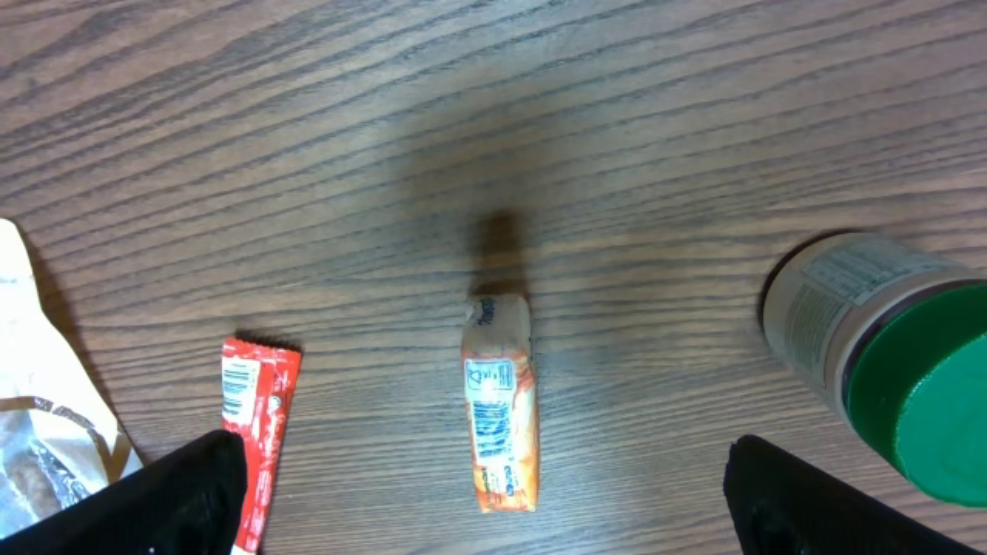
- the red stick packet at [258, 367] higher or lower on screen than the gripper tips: higher
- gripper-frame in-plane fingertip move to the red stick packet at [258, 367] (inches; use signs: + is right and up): (-4.2, -2.4)
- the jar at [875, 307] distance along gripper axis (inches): 2.8
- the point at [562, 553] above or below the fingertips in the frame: below
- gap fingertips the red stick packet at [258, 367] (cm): 16.9
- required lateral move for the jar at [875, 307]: right
